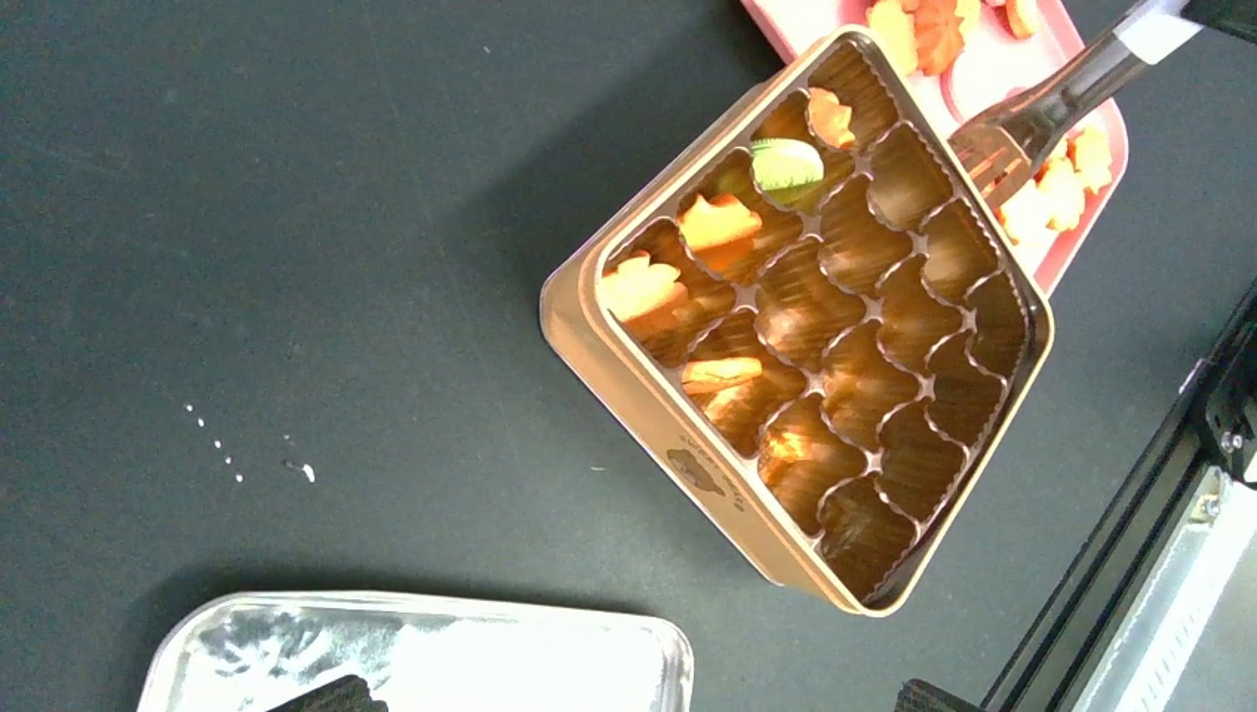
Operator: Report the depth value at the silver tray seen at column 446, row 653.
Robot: Approx. 225 mm.
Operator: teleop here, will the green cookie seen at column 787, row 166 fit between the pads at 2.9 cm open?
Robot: Yes.
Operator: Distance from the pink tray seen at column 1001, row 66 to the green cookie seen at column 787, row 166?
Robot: Approx. 232 mm.
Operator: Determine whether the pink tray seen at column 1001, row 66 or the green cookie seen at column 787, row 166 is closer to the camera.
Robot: The green cookie.
